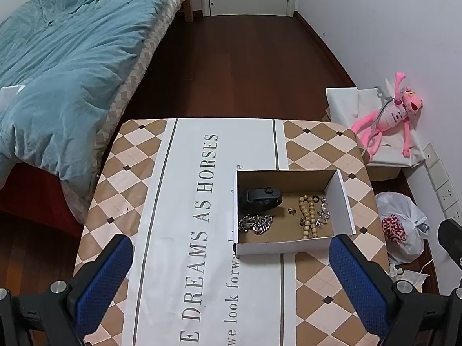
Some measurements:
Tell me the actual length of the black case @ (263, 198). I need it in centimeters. 7.6 cm
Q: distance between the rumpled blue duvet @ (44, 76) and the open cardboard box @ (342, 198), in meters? 0.705 m
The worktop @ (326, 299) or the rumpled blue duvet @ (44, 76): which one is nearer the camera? the worktop
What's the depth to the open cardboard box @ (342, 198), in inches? 14.2 in
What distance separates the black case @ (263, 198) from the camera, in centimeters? 37.4 cm
